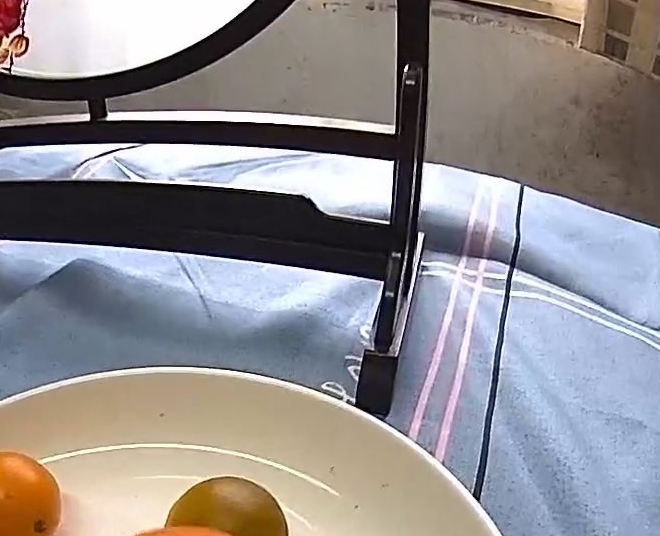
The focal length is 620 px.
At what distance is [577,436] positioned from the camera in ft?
0.894

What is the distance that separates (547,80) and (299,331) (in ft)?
2.458

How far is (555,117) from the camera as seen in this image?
0.914 meters

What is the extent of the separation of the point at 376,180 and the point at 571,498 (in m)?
0.313

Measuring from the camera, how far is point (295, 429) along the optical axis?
0.228 metres

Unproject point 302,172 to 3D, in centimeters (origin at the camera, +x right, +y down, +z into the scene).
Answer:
(-2.0, -7.9, 50.3)

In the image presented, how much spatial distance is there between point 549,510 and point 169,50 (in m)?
0.280

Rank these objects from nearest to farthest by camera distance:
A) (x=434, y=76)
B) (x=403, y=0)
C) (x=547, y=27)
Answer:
(x=403, y=0) → (x=547, y=27) → (x=434, y=76)

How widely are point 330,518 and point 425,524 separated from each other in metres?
0.036

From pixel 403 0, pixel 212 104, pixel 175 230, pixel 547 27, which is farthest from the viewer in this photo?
pixel 212 104

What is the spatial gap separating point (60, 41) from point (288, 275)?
19.5 centimetres

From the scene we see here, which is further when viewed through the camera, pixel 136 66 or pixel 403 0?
pixel 136 66

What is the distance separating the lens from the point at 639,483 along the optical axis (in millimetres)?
249

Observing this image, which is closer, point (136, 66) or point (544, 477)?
point (544, 477)

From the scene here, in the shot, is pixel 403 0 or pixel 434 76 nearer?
pixel 403 0

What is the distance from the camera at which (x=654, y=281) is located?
1.359 ft

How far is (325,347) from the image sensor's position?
12.66 inches

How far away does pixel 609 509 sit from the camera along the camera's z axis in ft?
0.772

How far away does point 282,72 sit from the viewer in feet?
3.313

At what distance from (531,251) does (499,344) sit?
11.5 centimetres

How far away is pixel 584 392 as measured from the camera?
0.301 m

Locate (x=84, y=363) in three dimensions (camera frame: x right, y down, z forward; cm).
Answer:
(-12.8, 4.7, 30.1)

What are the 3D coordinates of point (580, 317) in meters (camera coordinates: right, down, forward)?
(0.156, 0.021, 0.362)
